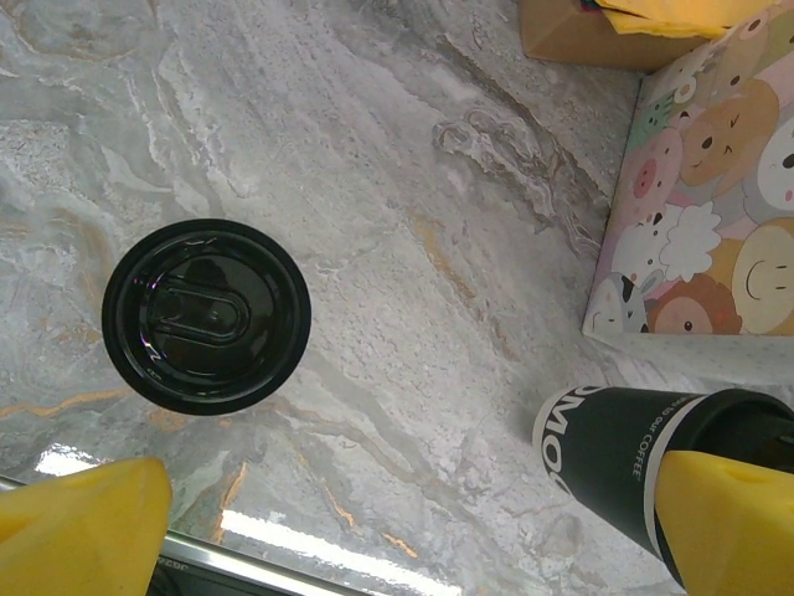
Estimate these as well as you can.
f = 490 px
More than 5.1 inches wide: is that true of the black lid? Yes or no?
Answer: no
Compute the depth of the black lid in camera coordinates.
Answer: It's 9.3 inches away.
